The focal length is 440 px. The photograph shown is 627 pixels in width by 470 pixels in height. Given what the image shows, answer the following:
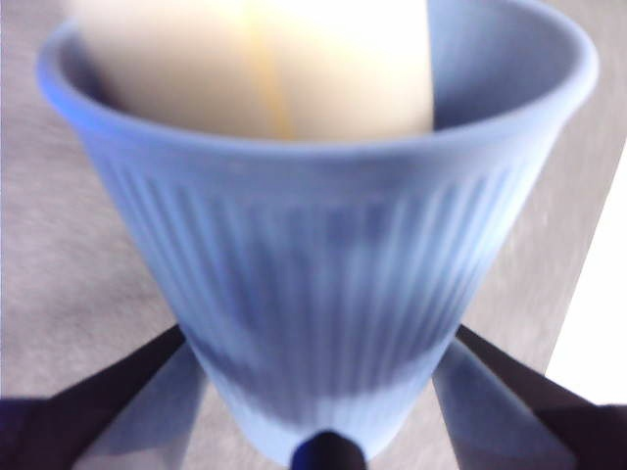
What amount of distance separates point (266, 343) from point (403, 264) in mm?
29

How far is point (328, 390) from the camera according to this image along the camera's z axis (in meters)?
0.086

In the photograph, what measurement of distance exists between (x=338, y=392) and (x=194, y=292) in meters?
0.035

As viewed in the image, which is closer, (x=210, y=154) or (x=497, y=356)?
(x=210, y=154)

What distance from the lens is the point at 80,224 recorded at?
0.583 ft

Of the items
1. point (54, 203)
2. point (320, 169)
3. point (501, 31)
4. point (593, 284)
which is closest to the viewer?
point (320, 169)

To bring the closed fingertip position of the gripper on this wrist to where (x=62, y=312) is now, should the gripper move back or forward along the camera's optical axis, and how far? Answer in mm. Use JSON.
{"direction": "forward", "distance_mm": 52}

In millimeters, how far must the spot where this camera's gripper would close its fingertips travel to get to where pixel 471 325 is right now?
387

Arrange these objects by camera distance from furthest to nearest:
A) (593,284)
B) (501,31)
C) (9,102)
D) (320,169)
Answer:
(593,284)
(9,102)
(501,31)
(320,169)

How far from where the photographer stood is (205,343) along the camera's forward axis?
86mm

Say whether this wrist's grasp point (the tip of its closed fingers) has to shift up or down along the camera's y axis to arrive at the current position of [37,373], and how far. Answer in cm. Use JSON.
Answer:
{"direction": "down", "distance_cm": 3.4}

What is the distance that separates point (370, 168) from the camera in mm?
53

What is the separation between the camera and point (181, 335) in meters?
0.103

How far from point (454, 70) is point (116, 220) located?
149mm

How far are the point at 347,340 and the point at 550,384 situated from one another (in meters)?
0.036

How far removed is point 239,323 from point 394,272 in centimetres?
2.8

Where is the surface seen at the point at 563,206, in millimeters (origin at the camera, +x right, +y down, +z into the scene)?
(286, -33, 524)

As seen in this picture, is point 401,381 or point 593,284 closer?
point 401,381

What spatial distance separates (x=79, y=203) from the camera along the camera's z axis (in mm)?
174

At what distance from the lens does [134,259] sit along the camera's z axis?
19.8cm

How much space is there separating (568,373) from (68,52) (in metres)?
0.791

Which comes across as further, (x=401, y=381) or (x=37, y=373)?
(x=37, y=373)

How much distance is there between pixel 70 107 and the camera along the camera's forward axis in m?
0.061

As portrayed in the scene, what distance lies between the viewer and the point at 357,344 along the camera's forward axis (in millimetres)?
76

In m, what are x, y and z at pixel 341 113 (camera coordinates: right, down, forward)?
(0.005, -0.029, 0.107)

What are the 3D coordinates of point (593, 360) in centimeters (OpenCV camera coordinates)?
(40.5, 19.0, 66.1)

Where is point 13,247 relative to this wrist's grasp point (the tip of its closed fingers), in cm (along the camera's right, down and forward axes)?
(-11.4, -2.1, 3.1)
